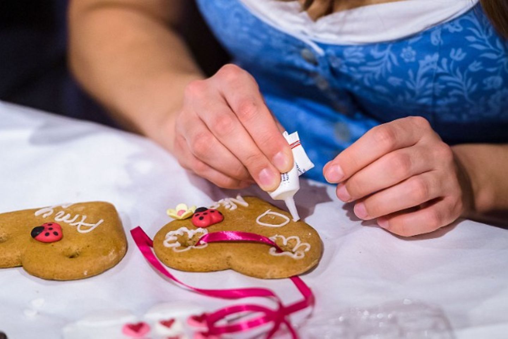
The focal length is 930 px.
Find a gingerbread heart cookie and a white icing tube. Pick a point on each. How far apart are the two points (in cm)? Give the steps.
Gingerbread heart cookie: pixel (240, 252), depth ≈ 65.2 cm
White icing tube: pixel (292, 175), depth ≈ 66.8 cm
Difference in the image plane ≈ 6.5 cm
Depth difference = 66.8 - 65.2 = 1.6 cm
Distance = √(difference in the image plane² + depth difference²) = √(6.5² + 1.6²) = 6.7 cm
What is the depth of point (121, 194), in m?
0.755
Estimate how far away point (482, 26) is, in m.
0.740
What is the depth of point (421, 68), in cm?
76.8
